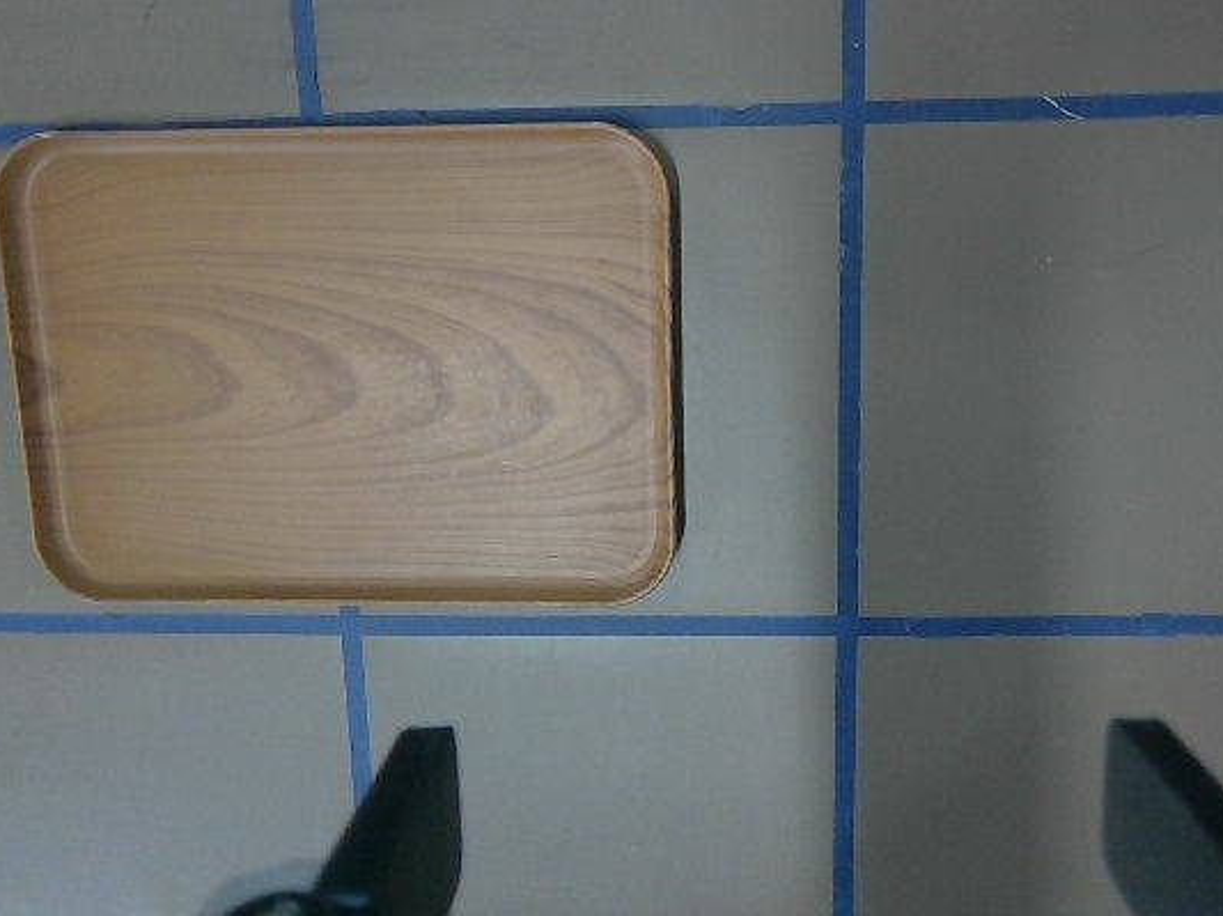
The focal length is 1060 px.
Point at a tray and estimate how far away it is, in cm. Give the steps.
Position in the image: (345, 368)
Opposite edges: (14, 370), (675, 363)
Size in the image = sqrt((675 - 14)^2 + (370 - 363)^2) = 661 px
Physical size: about 31.6 cm
Distance = focal length * physical size / size in the image = 1060 * 31.6 / 661 = 50.7 cm
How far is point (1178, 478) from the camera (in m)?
0.494
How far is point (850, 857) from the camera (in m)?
0.536
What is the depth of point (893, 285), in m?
0.484
